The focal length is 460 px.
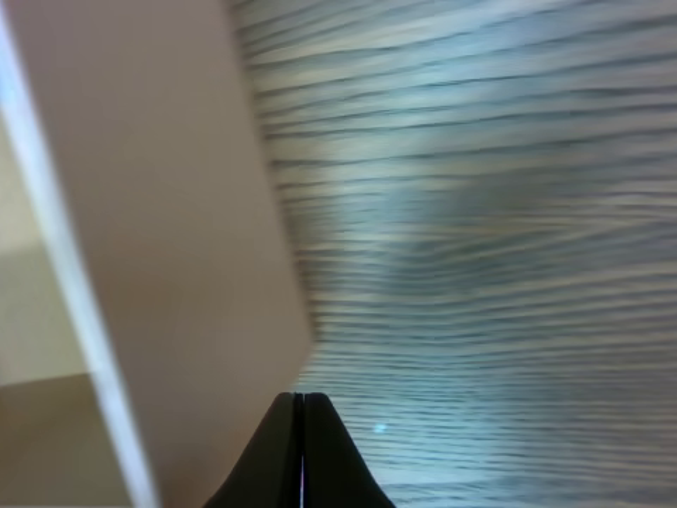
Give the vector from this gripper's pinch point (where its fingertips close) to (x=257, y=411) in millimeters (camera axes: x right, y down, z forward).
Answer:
(-14, 10, 33)

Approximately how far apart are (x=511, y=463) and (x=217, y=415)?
0.387ft

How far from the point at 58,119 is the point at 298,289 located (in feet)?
0.355

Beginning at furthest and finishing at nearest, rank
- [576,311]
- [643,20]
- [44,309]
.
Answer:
1. [44,309]
2. [576,311]
3. [643,20]

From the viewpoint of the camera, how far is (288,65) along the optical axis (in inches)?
6.29

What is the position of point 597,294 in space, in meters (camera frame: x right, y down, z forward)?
(0.082, 0.013, 0.155)

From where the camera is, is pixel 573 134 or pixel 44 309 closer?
pixel 573 134

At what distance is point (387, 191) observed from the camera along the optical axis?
0.162 meters

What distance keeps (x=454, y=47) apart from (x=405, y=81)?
1.8 cm

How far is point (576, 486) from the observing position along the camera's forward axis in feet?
0.557

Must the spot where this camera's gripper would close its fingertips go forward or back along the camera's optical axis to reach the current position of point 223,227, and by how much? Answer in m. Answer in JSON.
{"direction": "forward", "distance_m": 0.035}

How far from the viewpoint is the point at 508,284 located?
0.160m

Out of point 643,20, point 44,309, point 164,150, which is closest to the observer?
point 164,150

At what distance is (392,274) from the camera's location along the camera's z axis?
168 mm

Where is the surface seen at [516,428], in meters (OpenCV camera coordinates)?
(0.063, 0.062, 0.170)

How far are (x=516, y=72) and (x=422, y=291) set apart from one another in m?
0.077

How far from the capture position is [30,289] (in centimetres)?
20.8

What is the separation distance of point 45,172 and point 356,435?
0.151m

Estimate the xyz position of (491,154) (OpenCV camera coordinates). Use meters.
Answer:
(0.049, -0.032, 0.152)

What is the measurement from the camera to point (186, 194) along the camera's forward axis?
0.379 feet

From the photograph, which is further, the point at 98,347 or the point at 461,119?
the point at 461,119

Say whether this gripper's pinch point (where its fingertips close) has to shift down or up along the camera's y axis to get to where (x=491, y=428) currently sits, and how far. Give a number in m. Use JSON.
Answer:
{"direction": "down", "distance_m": 0.029}

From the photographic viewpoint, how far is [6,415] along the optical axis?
190 millimetres

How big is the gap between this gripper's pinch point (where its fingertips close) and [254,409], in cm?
3.6

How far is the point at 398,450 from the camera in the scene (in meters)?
0.182

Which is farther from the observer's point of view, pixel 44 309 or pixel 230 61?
pixel 44 309

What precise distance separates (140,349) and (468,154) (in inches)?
4.60
